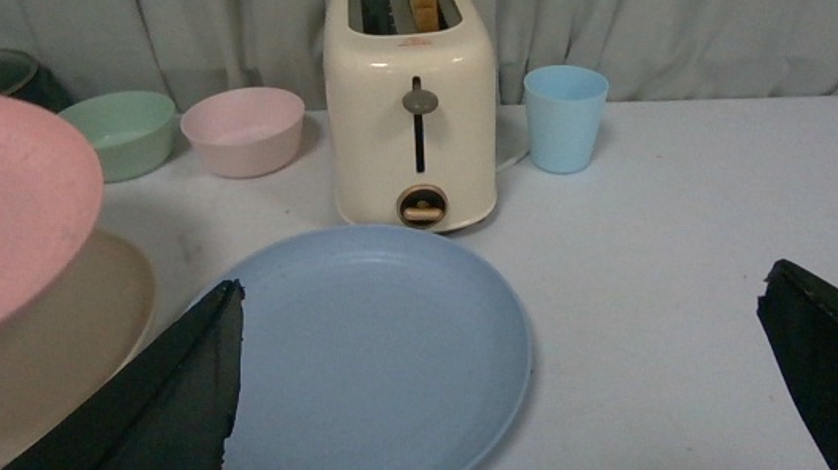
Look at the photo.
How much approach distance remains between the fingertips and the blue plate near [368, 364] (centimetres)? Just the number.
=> 20.3
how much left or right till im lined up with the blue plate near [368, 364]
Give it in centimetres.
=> left 4.4
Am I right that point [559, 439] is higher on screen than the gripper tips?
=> no
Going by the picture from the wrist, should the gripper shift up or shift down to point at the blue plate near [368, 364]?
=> down
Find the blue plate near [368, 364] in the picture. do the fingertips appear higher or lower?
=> higher
